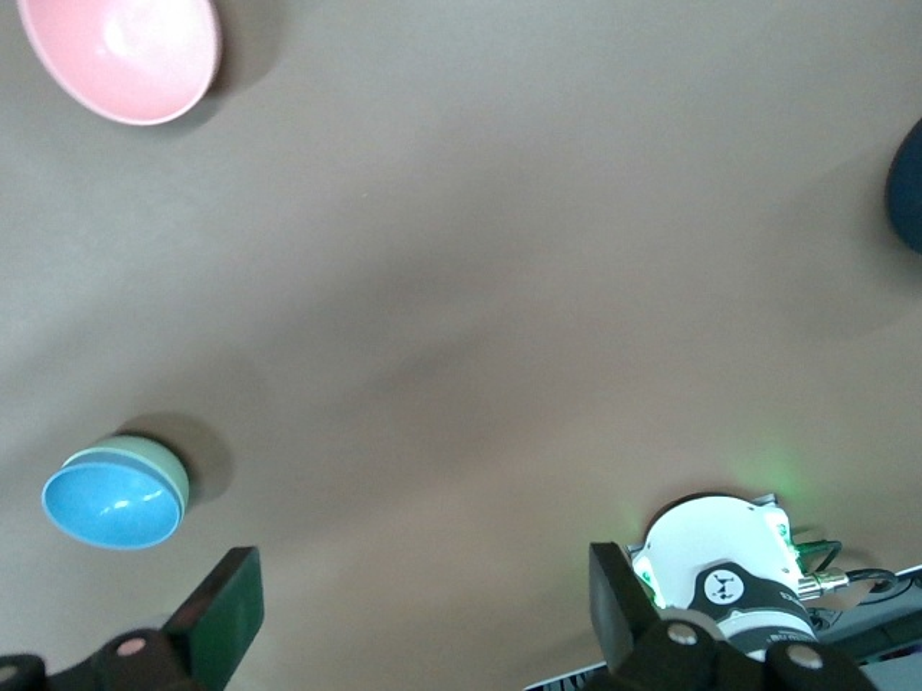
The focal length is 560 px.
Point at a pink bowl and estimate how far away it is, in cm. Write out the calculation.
Pixel: (123, 51)
Edge pixels: (42, 63), (219, 63)
Size in the image = 219 - 42 = 177 px
Physical size ≈ 13.0 cm
Distance from the camera = focal length · physical size / size in the image = 560 · 13.0 / 177 = 41.1 cm
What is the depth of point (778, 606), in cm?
53.2
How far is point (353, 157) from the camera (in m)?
0.48
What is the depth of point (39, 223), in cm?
52.0
